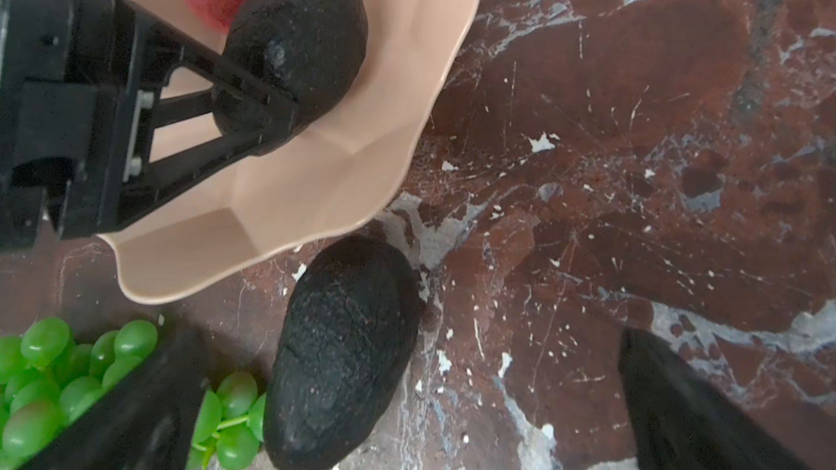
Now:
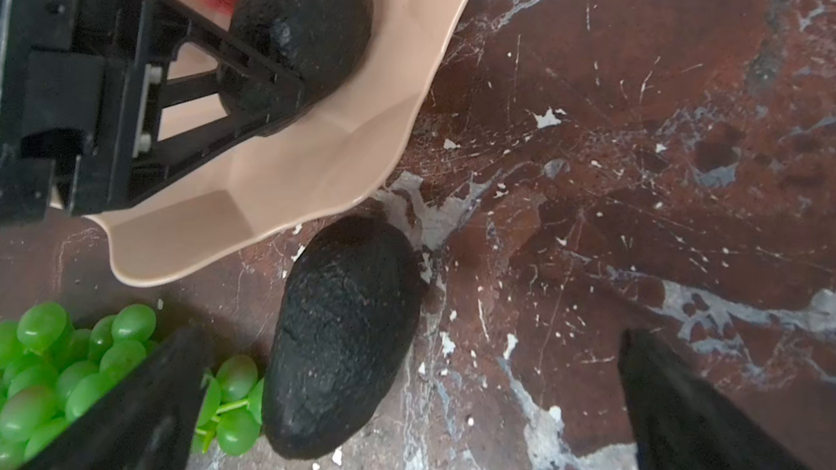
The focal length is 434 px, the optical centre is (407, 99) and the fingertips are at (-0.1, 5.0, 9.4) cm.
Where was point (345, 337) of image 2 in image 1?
[346, 355]
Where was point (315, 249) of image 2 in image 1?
[318, 268]
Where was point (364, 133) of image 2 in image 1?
[367, 154]
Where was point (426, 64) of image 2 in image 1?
[428, 88]
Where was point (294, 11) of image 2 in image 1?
[288, 34]
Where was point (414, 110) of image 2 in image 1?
[417, 132]
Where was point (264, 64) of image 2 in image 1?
[256, 87]
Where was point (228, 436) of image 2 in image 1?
[227, 452]
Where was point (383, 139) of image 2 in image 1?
[386, 160]
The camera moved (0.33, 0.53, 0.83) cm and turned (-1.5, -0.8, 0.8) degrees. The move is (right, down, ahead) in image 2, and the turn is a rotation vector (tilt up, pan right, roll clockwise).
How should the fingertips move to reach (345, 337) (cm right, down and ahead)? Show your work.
Same point in image 1: (346, 355)
Lens distortion: small
Corrected for the turn = (346, 355) rotated by (1.5, 0.8, -0.8) degrees = (356, 340)
Disparity in x = 356 - 345 = 11 px
Pixels from centre = 356 - 407 = -51 px
Depth = (focal length * move right - pixels from centre * move ahead) / disparity = (434 * 0.33 - (-51) * 0.83) / 11 = (143.22 - (-42.33)) / 11 = 185.55 / 11 = 16.9 cm
Right of the camera: about -2.4 cm
Down from the camera: about 8.7 cm
Offset = (right, down, depth) - fingertips = (-2.4, 8.7, 16.9) - (-0.1, 5.0, 9.4) = (-2.3, 3.7, 7.5) cm
Would closing now pinch that exact spot? no
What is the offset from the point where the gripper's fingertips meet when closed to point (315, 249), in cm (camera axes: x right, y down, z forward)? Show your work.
Same point in image 1: (318, 268)
Lens distortion: small
Corrected for the turn = (318, 268) rotated by (1.5, 0.8, -0.8) degrees = (327, 256)
Disparity in x = 327 - 315 = 12 px
Pixels from centre = 327 - 407 = -80 px
Depth = (focal length * move right - pixels from centre * move ahead) / disparity = (434 * 0.33 - (-80) * 0.83) / 12 = (143.22 - (-66.4)) / 12 = 209.62 / 12 = 17.5 cm
Right of the camera: about -3.7 cm
Down from the camera: about 5.6 cm
Offset = (right, down, depth) - fingertips = (-3.7, 5.6, 17.5) - (-0.1, 5.0, 9.4) = (-3.6, 0.6, 8.1) cm
Would closing now pinch that exact spot? no
